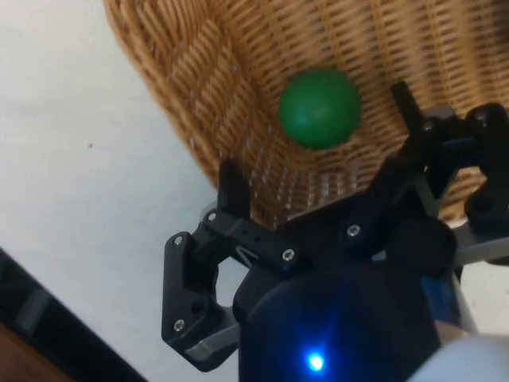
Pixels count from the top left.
(1) Is the ball's width bigger than 0.03 m? (yes/no)
Solution: yes
